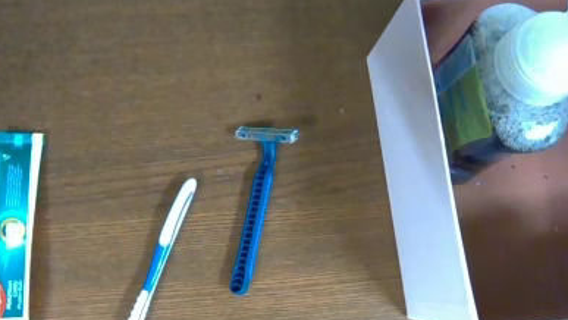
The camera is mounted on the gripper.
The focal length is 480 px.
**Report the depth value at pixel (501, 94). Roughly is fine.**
Its depth is about 0.25 meters.

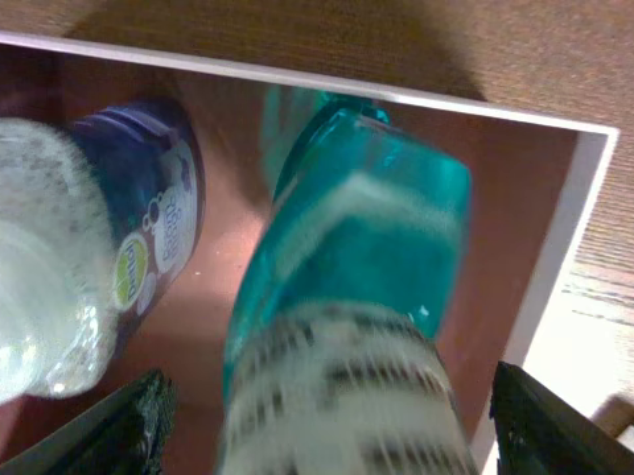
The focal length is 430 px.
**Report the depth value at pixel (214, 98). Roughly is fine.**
Its depth is about 0.19 meters.

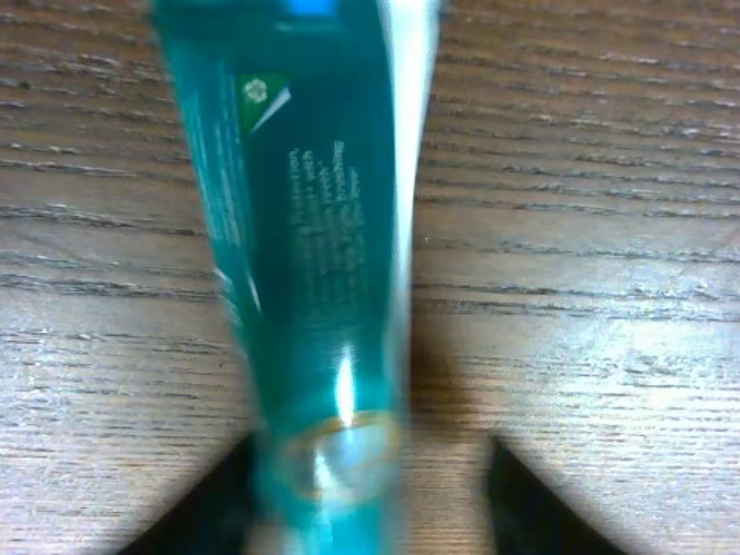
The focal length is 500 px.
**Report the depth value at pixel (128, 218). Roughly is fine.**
Its depth is about 0.07 meters.

